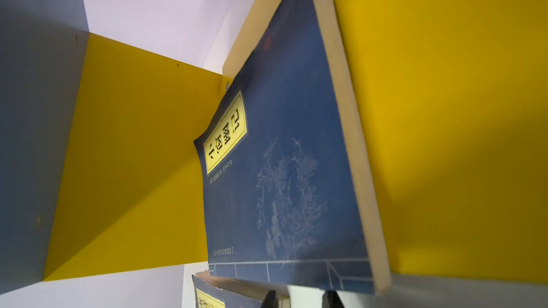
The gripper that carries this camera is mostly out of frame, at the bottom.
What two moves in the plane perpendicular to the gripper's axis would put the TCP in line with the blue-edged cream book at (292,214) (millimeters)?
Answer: Left by 4 millimeters, up by 24 millimeters.
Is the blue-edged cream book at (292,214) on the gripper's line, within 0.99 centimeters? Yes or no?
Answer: No.
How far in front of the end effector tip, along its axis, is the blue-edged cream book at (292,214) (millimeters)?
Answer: 26 millimeters.
